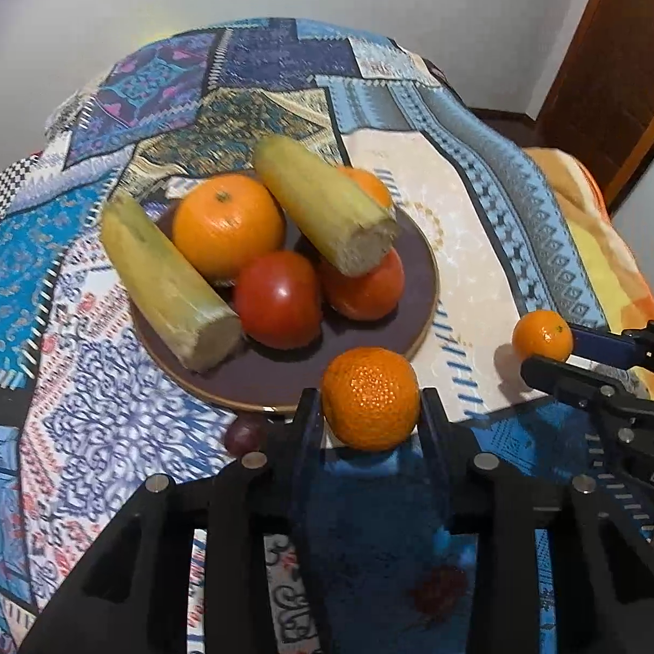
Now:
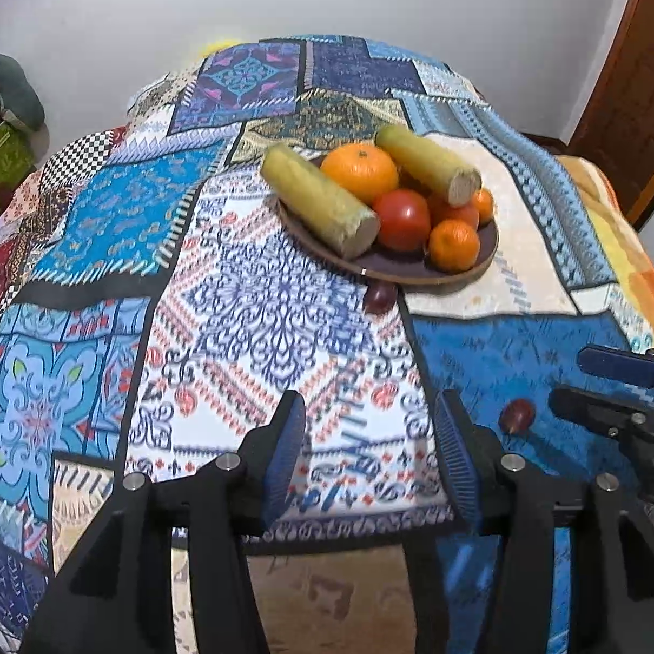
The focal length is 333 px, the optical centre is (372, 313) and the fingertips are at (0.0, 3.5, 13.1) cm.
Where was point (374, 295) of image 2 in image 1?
[238, 433]
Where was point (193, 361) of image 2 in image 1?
[59, 520]
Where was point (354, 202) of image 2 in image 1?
[194, 293]
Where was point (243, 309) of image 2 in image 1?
[95, 451]
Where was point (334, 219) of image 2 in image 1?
[167, 325]
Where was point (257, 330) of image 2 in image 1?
[110, 482]
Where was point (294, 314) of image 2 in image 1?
[146, 460]
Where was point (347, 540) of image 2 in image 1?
out of view
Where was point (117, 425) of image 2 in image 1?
[23, 573]
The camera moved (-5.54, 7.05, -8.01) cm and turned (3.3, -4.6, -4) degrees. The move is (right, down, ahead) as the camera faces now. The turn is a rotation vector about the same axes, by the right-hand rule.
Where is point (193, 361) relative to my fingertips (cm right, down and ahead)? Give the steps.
Match in image 1: (59, 520)
Lens distortion: too large to triangulate
Estimated depth ~ 17.2 cm
Right of the camera ~ -10.4 cm
Down from the camera ~ 2.8 cm
From the fingertips = (right, down, depth) - fingertips = (-10.4, 2.8, 17.2) - (0.0, 3.5, 13.1) = (-10.4, -0.7, 4.1) cm
Between the fingers? no
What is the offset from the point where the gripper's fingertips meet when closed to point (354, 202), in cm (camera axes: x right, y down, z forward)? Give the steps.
Match in image 1: (194, 293)
Lens distortion: too large to triangulate
Estimated depth ~ 22.0 cm
Right of the camera ~ -1.3 cm
Down from the camera ~ -7.7 cm
From the fingertips = (right, down, depth) - fingertips = (-1.3, -7.7, 22.0) - (0.0, 3.5, 13.1) = (-1.3, -11.2, 8.9) cm
Between the fingers? no
